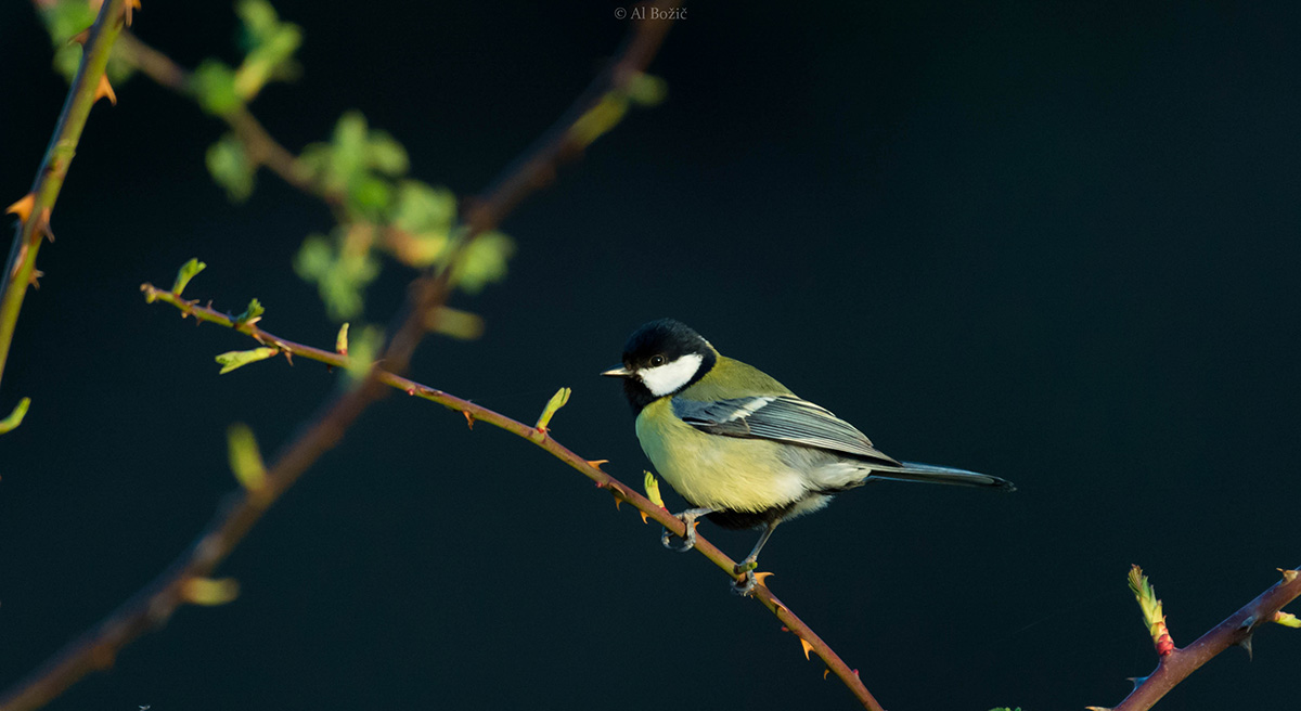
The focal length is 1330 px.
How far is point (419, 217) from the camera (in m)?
0.19
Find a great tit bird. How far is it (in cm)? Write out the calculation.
Pixel: (746, 439)
Edge pixels: (601, 373), (1010, 490)
Span in pixels = √((1010 − 601)² + (490 − 373)²) = 425 px
True span ≈ 13.4 cm
Depth = focal length × true span / span in pixels = 1330 × 13.4 / 425 = 41.9 cm
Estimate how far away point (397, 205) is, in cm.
19.5
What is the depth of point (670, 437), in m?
0.42
